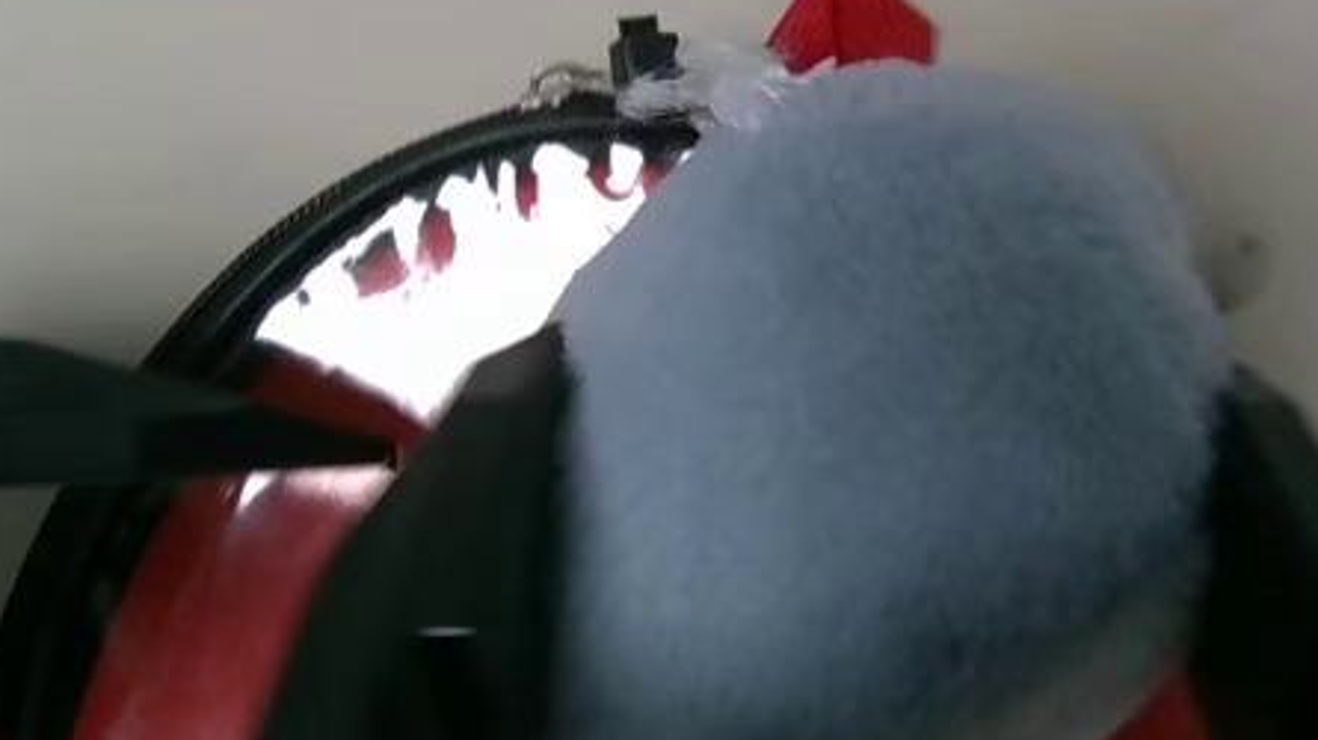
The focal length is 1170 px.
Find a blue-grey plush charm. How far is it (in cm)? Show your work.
Location: (901, 344)
Opposite edges: (566, 451), (1205, 468)
Size in pixels = sqrt((1205 - 566)^2 + (468 - 451)^2) = 639 px
True size ≈ 5.8 cm
Depth = focal length * true size / size in pixels = 1170 * 5.8 / 639 = 10.6 cm
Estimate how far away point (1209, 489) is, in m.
0.107
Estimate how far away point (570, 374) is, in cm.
11.3
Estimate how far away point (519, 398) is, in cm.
10.6
